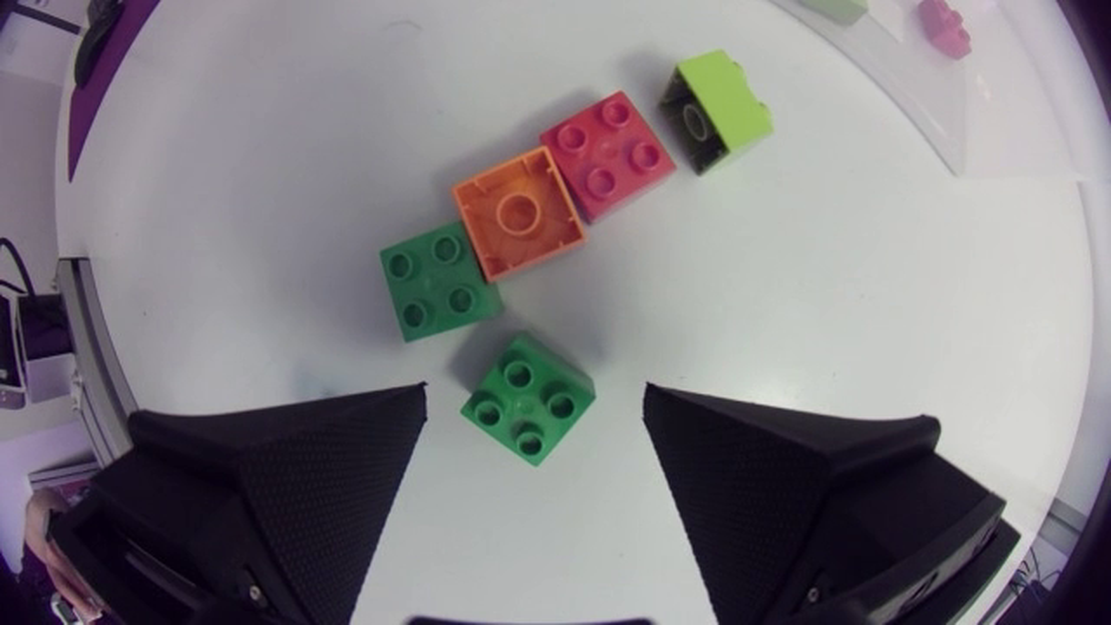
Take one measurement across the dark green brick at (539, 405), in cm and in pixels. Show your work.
Actual span ≈ 3.1 cm
Opposite edges: (490, 370), (570, 428)
Span in pixels = √((570 - 490)² + (428 - 370)²) = 99 px
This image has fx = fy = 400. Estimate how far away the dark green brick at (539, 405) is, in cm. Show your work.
Distance from the camera = focal length × actual span / span in pixels = 400 × 3.1 / 99 = 12.5 cm
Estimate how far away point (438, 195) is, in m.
0.138
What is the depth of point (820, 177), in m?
0.125
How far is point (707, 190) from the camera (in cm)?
13.0
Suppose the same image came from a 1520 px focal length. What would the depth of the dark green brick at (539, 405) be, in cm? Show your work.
Distance from the camera = focal length × actual span / span in pixels = 1520 × 3.1 / 99 = 47.6 cm
